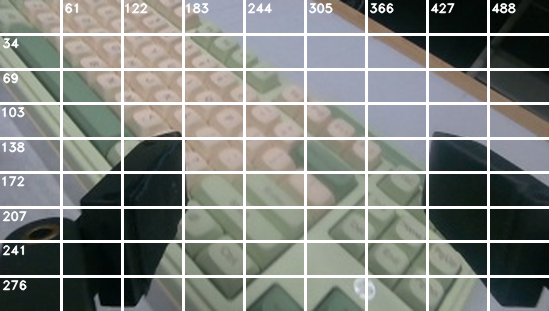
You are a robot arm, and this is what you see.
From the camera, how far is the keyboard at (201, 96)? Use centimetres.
21.3 cm
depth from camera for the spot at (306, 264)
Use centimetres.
16.3 cm
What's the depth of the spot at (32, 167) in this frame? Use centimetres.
18.8 cm
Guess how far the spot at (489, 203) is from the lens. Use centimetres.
7.9 cm
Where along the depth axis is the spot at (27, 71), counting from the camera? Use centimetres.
20.6 cm
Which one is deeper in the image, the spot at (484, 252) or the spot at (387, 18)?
the spot at (387, 18)
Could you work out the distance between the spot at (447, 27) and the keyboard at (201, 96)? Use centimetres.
160.6 cm
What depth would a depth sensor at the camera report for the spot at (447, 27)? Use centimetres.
151.2 cm
